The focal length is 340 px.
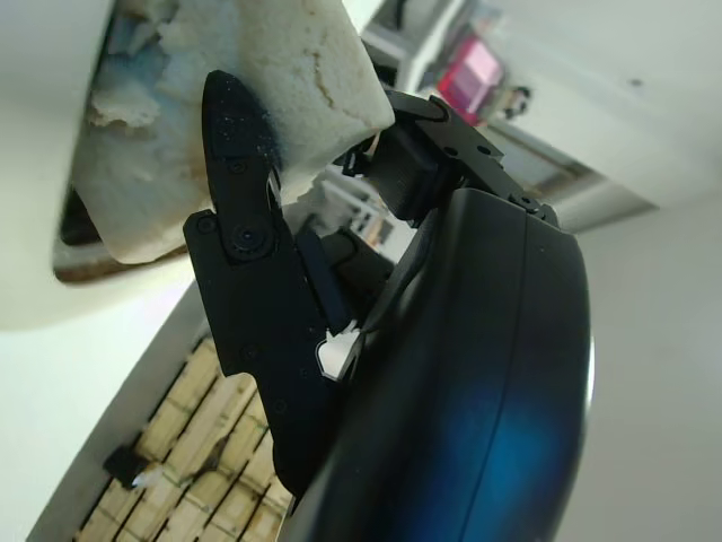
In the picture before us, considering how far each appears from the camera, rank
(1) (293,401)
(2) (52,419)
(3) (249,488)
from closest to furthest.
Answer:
(1) (293,401), (2) (52,419), (3) (249,488)

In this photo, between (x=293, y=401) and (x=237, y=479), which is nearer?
(x=293, y=401)

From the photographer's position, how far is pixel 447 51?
49.93 inches

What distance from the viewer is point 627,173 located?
2.46 metres

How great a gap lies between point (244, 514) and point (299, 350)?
3.44 metres

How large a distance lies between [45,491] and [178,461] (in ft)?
9.13

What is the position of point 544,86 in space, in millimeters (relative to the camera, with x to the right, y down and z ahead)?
(1302, -1191, 2244)

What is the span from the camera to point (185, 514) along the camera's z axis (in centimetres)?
269.2

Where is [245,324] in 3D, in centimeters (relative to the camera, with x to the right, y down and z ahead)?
(-2.2, 1.3, 7.1)

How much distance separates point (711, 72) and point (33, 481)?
2801mm

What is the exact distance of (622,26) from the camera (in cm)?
167.7

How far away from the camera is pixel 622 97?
78.79 inches

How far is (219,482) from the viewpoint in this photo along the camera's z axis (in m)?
2.83

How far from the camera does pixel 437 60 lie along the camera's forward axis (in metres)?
1.23

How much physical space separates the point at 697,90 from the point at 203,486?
425.3 centimetres

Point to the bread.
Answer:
[168,153]

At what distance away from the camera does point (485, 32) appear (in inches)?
54.18

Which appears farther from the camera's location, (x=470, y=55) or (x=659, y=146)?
(x=659, y=146)
